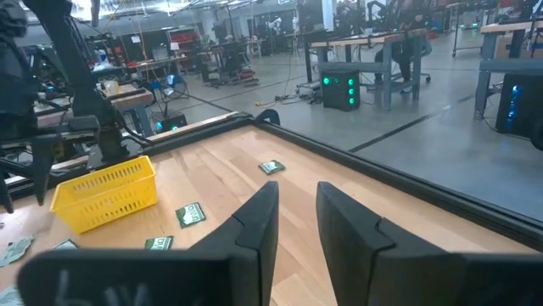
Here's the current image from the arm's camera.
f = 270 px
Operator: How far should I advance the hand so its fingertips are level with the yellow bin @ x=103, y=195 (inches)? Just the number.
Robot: 10.7
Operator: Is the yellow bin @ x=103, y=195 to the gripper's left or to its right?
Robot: left
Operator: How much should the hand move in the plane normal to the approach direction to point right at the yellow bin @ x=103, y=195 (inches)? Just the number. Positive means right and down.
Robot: -10.6, 6.1
